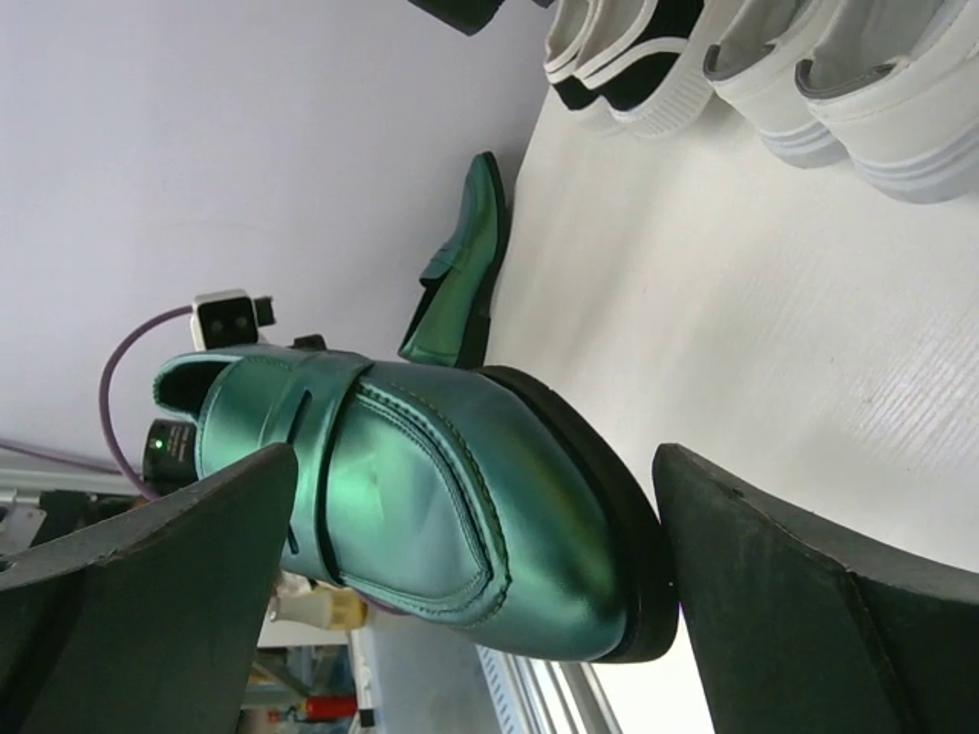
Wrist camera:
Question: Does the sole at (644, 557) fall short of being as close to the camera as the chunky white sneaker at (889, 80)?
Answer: no

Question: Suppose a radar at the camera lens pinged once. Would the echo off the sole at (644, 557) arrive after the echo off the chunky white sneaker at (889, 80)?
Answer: no

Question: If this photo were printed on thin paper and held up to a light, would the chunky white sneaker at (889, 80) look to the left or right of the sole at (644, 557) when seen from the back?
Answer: left

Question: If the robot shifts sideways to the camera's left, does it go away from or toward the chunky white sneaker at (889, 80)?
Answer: away from

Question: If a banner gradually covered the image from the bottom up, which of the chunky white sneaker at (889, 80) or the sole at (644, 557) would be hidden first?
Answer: the sole

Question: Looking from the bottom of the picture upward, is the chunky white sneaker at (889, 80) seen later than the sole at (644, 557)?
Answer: yes

